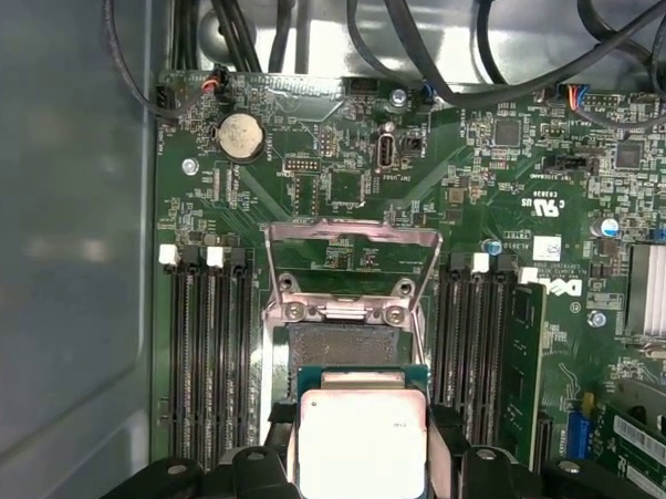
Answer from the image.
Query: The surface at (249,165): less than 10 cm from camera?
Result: Nope
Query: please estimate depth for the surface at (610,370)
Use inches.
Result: 8.2 in
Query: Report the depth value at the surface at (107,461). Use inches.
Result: 7.1 in
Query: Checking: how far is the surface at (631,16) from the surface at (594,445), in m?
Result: 0.209 m
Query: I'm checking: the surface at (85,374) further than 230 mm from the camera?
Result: Nope
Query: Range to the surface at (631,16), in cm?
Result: 21.6 cm
